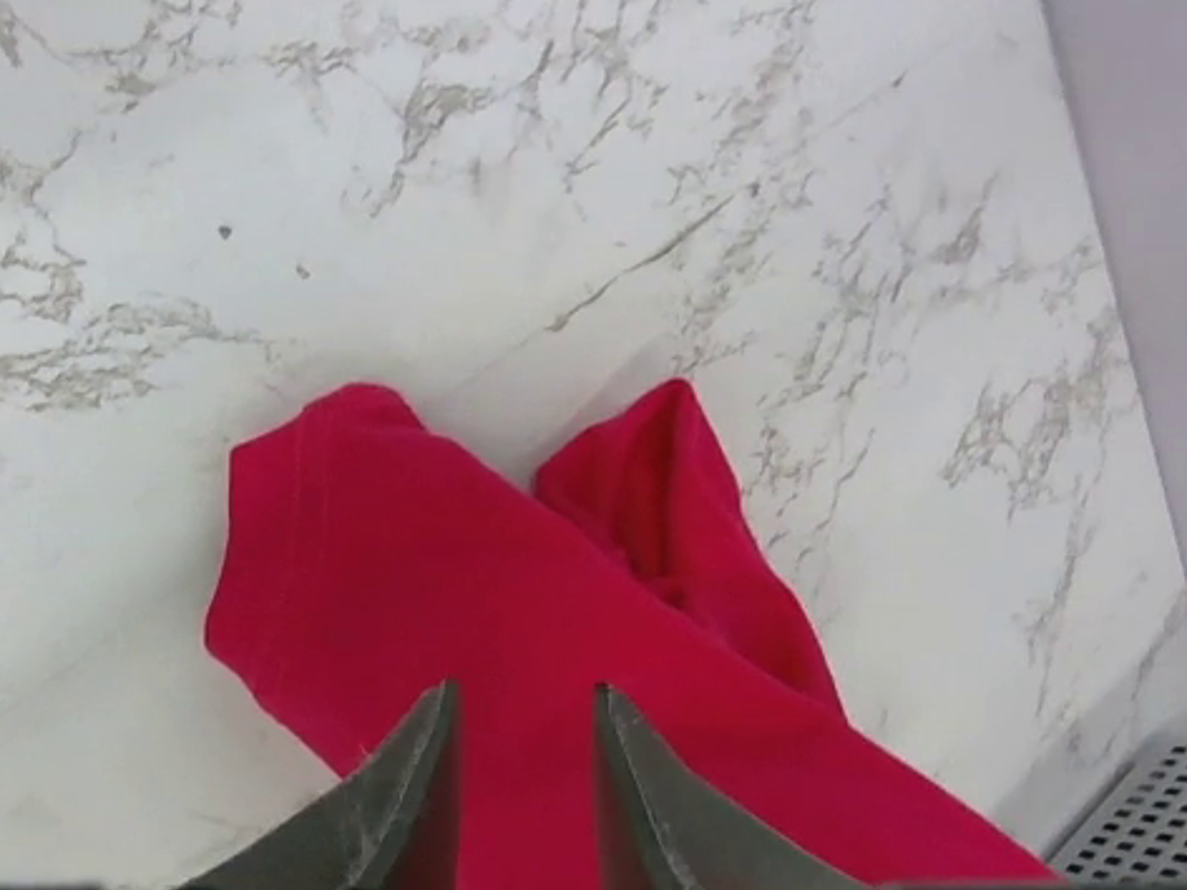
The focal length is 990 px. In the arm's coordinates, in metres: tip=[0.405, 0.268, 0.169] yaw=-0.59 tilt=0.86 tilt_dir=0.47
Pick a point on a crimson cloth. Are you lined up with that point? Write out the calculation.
Crimson cloth: at (491, 561)
Where the gripper would land if lowered straight down: (279, 593)
Gap right in the image ≈ 0.052 m
Gap up in the image ≈ 0.007 m
Image right, in the arm's axes = (cos(yaw), sin(yaw)) = (cos(-0.59), sin(-0.59)) = (0.831, -0.556)
Image up, in the arm's axes = (-sin(yaw), cos(yaw)) = (0.556, 0.831)
Move = gap right × image right + gap up × image up = 0.052 × (0.831, -0.556) + 0.007 × (0.556, 0.831) = (0.047, -0.023) m
New position = tip + move = (0.405, 0.268) + (0.047, -0.023) = (0.452, 0.245) m
Length of the move = √(0.047² + (-0.023)²) = 0.052 m
Lined up (within 0.02 m)? 0.052 ≥ 0.02, so no
